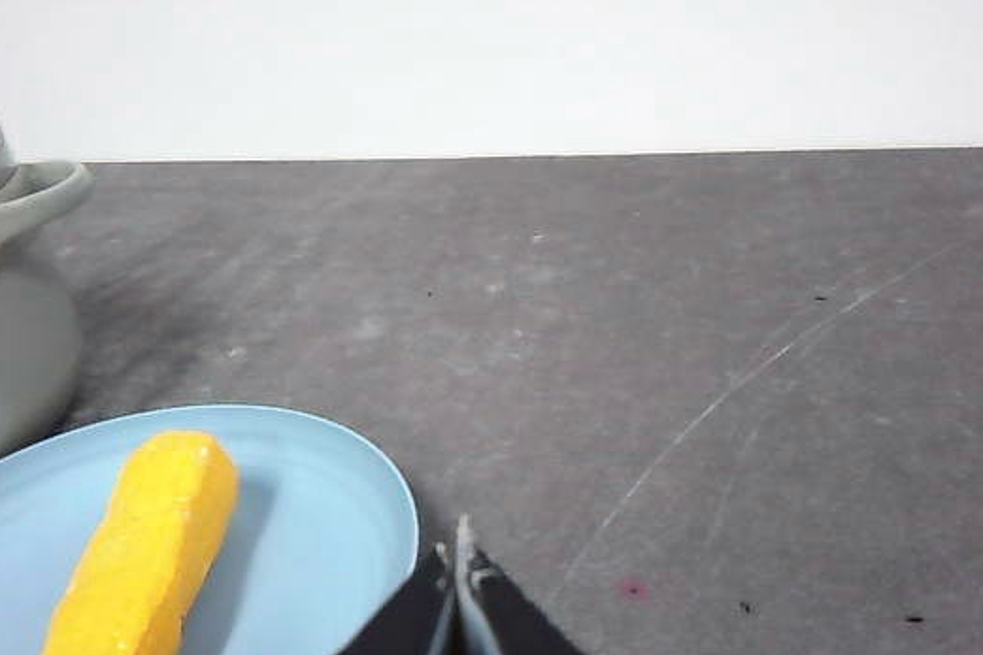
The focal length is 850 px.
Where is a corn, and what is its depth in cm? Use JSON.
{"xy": [110, 652], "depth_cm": 24.5}
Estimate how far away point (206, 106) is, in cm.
79.5
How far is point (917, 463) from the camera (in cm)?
34.7
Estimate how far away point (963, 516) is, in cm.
31.8
